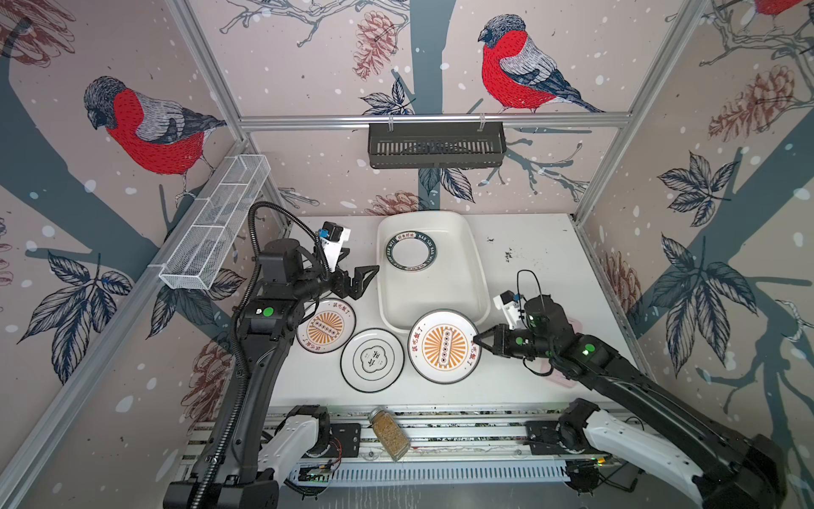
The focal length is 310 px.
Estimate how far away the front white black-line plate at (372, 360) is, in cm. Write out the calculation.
Opposite edges: (349, 337), (395, 383)
Actual size ~ 18.3 cm
Size in pixels = sqrt((395 - 349)**2 + (383 - 337)**2) = 65 px
Distance = focal length * actual size / size in pixels = 310 * 18.3 / 65 = 87.3 cm
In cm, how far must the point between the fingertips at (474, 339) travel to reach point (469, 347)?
2.2
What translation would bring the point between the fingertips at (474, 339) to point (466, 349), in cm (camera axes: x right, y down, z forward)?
-1.9, 2.2, -0.6
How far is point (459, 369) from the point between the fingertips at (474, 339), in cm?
7.8
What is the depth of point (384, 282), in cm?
103.5
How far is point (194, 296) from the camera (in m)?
0.788
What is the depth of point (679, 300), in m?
0.781
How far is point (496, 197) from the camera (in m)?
1.208
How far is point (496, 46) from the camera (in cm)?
82.0
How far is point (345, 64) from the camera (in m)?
0.860
